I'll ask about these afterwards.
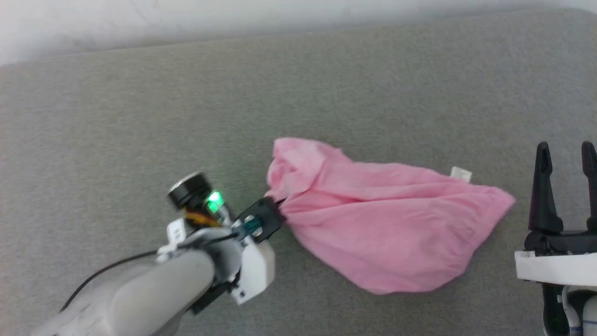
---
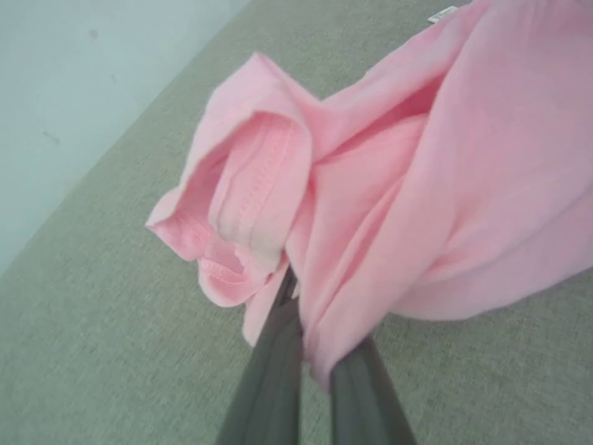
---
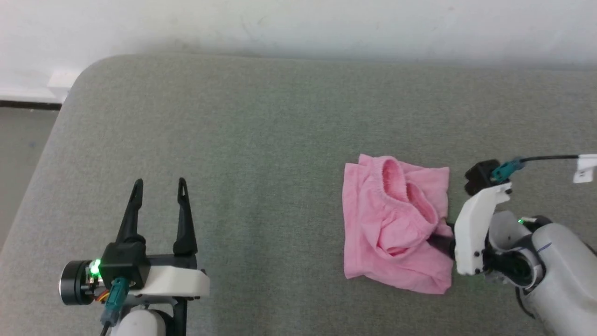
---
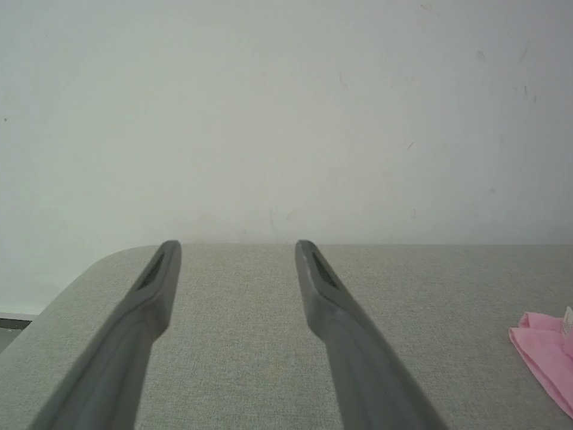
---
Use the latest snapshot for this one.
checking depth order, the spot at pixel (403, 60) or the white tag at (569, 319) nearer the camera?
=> white tag at (569, 319)
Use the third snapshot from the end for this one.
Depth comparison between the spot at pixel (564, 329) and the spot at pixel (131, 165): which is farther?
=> spot at pixel (131, 165)
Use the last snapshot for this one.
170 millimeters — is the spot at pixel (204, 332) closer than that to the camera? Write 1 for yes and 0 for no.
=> 0
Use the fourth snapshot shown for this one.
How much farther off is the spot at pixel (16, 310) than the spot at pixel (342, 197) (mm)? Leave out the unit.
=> 169
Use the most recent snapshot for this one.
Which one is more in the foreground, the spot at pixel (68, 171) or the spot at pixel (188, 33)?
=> spot at pixel (188, 33)
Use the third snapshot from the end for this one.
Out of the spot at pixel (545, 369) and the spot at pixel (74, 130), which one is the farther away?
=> spot at pixel (74, 130)
